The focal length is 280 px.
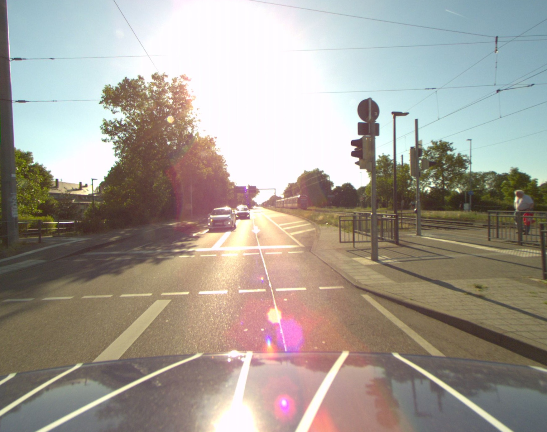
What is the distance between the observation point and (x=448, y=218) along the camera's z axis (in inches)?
848

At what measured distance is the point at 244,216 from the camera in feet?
109

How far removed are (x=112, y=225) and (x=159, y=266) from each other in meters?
12.8

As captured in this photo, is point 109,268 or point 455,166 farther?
point 455,166

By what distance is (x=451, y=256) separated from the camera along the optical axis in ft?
26.4

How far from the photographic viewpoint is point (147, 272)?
743 cm

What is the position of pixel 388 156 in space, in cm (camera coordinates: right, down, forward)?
(2689, -1423, 7011)

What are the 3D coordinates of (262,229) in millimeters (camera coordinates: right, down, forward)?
(-864, 854, 19014)

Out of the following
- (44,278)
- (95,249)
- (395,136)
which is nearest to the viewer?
(44,278)

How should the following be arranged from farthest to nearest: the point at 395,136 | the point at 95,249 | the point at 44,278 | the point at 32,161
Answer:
1. the point at 32,161
2. the point at 95,249
3. the point at 395,136
4. the point at 44,278

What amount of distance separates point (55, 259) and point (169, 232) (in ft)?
27.2

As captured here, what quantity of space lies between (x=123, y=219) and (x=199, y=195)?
81.2 ft

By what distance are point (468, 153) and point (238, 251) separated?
159ft

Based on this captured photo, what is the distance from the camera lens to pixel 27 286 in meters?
6.19

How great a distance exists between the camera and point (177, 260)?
8.90 metres

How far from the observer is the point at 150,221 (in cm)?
2357

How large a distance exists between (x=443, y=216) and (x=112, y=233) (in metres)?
23.5

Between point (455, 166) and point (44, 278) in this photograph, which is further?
point (455, 166)

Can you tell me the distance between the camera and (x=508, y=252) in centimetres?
831

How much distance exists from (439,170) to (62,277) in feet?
168

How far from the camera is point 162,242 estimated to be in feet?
44.4

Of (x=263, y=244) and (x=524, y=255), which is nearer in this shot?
(x=524, y=255)

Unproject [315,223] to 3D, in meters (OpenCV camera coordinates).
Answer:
(2.73, 0.49, 19.59)
